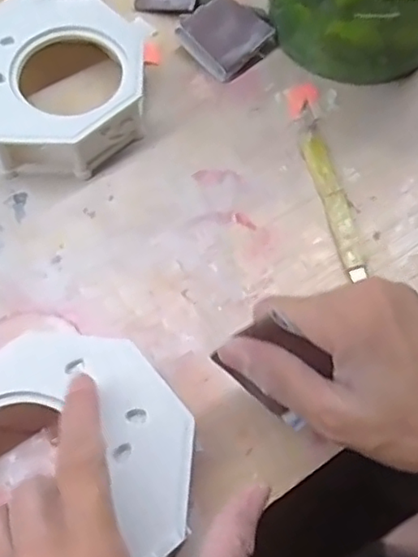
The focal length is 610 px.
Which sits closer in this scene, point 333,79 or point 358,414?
point 358,414

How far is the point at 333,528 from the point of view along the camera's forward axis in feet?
1.439

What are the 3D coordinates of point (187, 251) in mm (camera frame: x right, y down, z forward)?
(-13, -15, 345)

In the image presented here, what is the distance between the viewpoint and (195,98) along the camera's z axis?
39.0cm

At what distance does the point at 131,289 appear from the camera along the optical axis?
33.6 centimetres

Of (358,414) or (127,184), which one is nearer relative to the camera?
(358,414)

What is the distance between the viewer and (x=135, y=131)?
373 millimetres

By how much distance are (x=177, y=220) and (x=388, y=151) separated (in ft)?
0.464

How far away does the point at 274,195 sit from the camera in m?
0.363

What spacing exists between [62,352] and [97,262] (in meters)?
0.073

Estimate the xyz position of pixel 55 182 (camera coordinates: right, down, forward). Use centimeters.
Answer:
(-9.2, -5.8, 36.1)

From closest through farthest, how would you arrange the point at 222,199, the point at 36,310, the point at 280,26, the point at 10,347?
the point at 10,347
the point at 36,310
the point at 222,199
the point at 280,26

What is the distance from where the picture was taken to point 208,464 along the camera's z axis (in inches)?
11.75

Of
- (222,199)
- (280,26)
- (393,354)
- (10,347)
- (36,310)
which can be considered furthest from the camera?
(280,26)

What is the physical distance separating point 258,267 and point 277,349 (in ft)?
0.293

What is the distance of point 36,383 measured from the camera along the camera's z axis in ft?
0.901

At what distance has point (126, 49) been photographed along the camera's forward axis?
0.363 metres

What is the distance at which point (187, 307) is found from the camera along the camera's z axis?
33.2cm

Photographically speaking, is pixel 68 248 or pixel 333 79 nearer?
pixel 68 248

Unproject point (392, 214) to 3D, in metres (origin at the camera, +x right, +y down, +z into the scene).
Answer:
(0.108, -0.038, 0.360)

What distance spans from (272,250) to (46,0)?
0.209 metres

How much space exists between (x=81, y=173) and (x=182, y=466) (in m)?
0.188

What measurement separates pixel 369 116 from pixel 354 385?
0.685 ft
